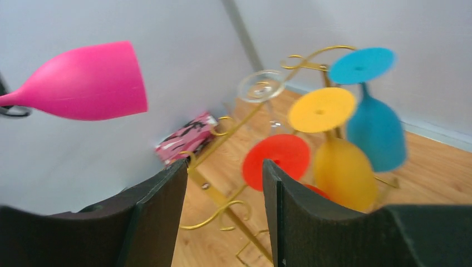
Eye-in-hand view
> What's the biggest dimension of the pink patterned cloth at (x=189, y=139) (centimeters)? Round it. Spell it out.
Twenty-four centimetres.
